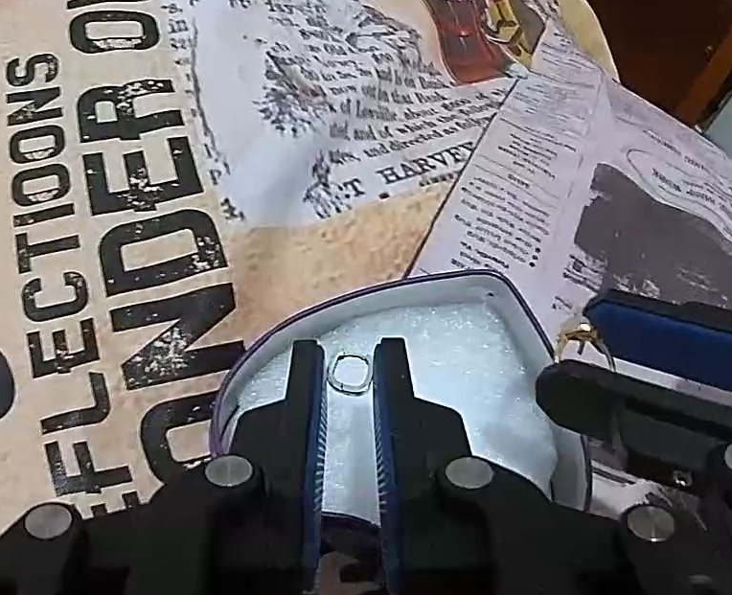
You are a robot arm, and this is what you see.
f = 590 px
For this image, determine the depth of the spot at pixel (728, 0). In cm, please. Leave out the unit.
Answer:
136.1
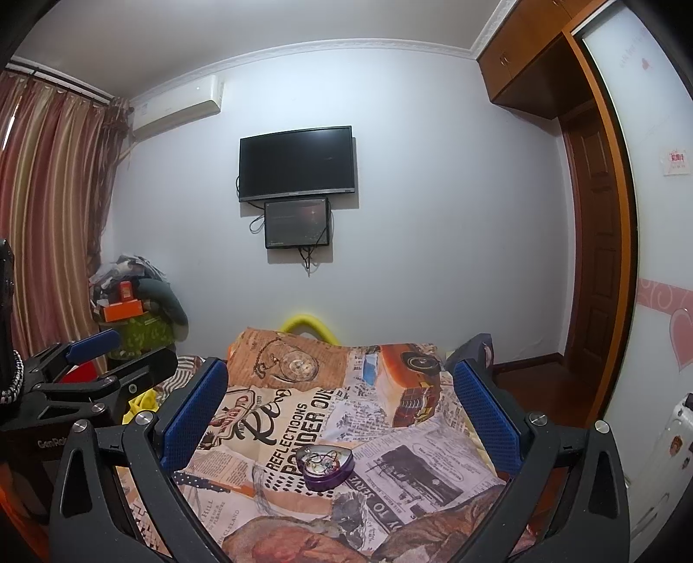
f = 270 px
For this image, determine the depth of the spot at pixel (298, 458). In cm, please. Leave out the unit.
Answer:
39.8
